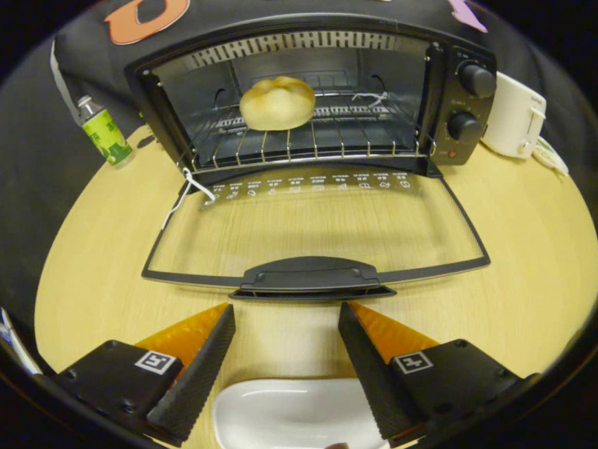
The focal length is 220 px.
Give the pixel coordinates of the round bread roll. (277, 103)
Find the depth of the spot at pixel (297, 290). about 4.6 in
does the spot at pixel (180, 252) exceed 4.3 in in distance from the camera yes
